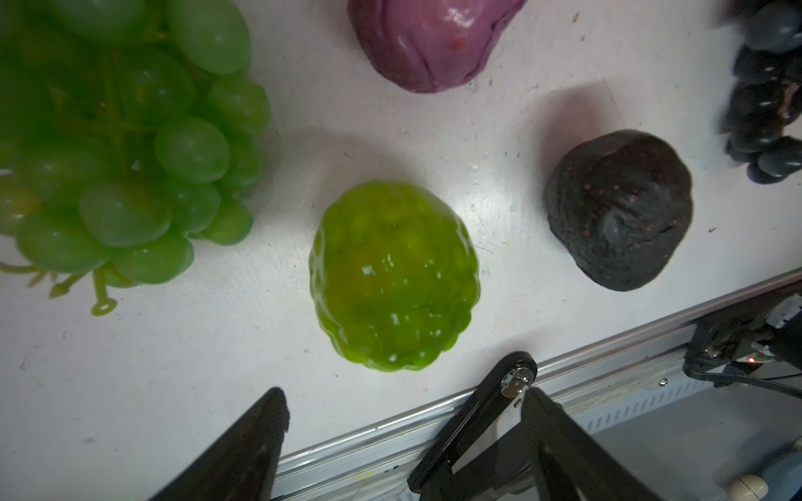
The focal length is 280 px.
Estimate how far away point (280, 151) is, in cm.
12.6
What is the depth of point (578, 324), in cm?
22.5
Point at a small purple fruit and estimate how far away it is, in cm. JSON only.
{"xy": [433, 39], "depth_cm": 8.2}
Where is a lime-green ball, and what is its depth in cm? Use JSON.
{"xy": [395, 278], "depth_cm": 9.5}
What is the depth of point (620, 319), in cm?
23.5
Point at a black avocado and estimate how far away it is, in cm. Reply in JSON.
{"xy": [619, 208], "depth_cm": 12.1}
